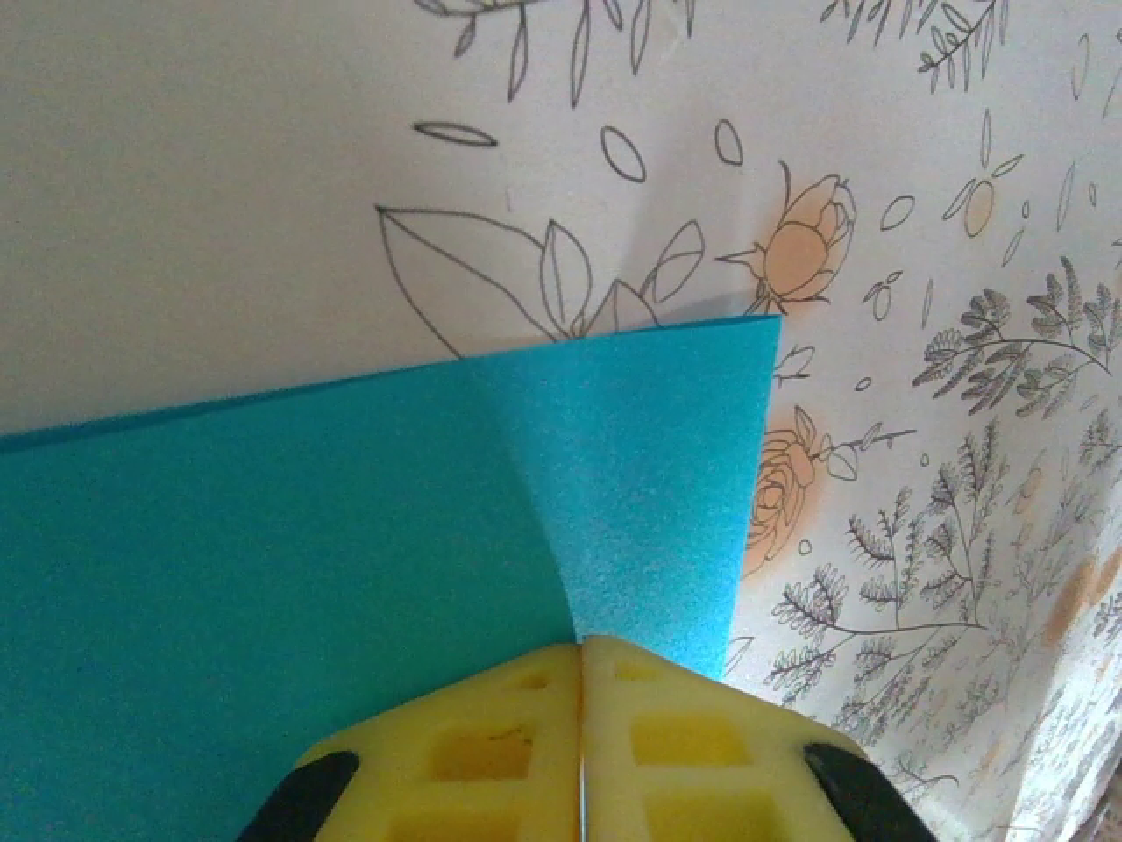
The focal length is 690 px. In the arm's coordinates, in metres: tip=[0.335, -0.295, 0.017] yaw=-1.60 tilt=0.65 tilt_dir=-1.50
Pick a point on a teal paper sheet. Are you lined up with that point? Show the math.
Teal paper sheet: at (235, 577)
Going straight down, the gripper lands at: (579, 671)
Offset right in the image ≈ -0.038 m
Offset up in the image ≈ 0.033 m
Image right, in the arm's axes = (cos(yaw), sin(yaw)) = (cos(-1.60), sin(-1.60)) = (-0.029, -1.000)
Image up, in the arm's axes = (-sin(yaw), cos(yaw)) = (1.000, -0.029)
Move = offset right × image right + offset up × image up = -0.038 × (-0.029, -1.000) + 0.033 × (1.000, -0.029) = (0.034, 0.037) m
New position = tip + move = (0.335, -0.295) + (0.034, 0.037) = (0.369, -0.258) m
Distance to move = √(0.034² + 0.037²) = 0.050 m
Lined up (within 0.02 m)? 0.050 ≥ 0.02, so no
